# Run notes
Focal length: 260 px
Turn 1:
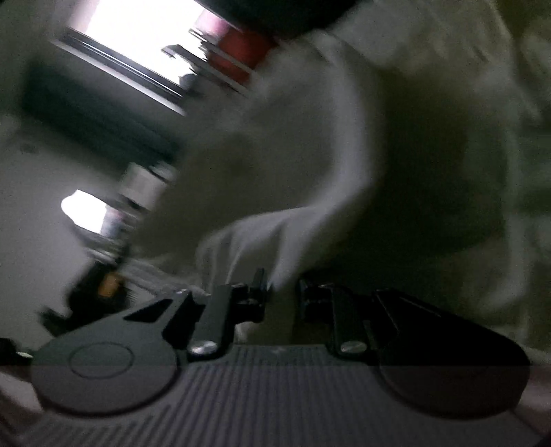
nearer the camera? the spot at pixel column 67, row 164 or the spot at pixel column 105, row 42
The spot at pixel column 105, row 42 is the nearer one.
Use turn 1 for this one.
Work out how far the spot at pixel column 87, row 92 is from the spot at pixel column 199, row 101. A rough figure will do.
Around 1.0 m, point to point.
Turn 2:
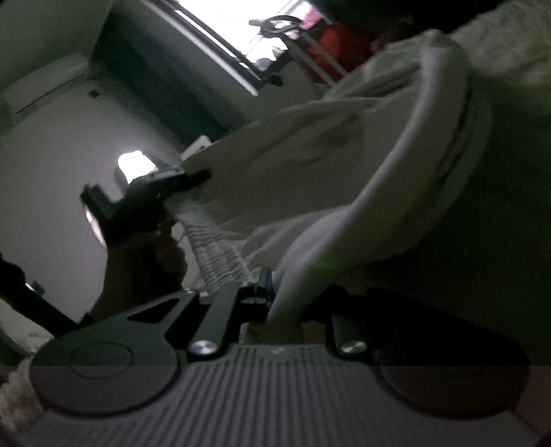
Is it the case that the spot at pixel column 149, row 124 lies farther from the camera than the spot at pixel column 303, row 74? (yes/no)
yes
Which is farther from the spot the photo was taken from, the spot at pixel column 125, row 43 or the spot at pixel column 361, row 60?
The spot at pixel column 125, row 43 lies farther out.
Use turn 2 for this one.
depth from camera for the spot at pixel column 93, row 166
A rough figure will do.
It's about 1.4 m away.
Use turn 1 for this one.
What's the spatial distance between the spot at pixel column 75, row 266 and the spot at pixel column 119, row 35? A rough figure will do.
I get 1.7 m.
